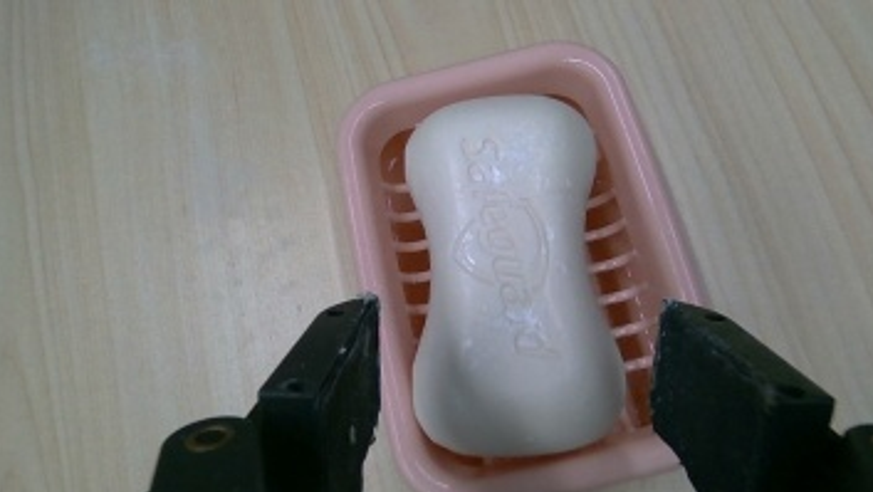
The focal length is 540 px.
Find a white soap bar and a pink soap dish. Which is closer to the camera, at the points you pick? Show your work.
White soap bar: pixel (518, 362), depth ~ 11.8 cm
Pink soap dish: pixel (641, 268), depth ~ 14.8 cm
Compare the depths: 11.8 < 14.8
Answer: white soap bar
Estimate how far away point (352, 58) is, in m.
0.199
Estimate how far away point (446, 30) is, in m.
0.198
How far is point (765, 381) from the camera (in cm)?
6.9
